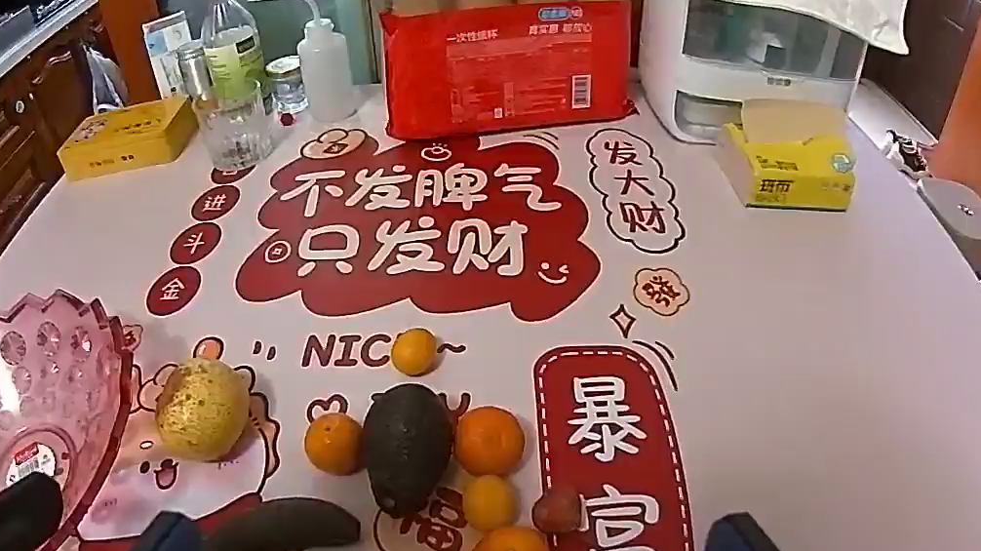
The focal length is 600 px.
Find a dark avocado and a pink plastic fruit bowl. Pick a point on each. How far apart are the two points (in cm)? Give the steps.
Dark avocado: at (406, 435), depth ≈ 34.7 cm
Pink plastic fruit bowl: at (21, 395), depth ≈ 41.7 cm
Difference across the image ≈ 34.7 cm
Depth difference = 41.7 - 34.7 = 7.0 cm
Distance = √(difference across the image² + depth difference²) = √(34.7² + 7.0²) = 35.4 cm
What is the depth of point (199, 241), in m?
0.559
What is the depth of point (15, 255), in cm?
57.9
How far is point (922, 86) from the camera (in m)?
2.053
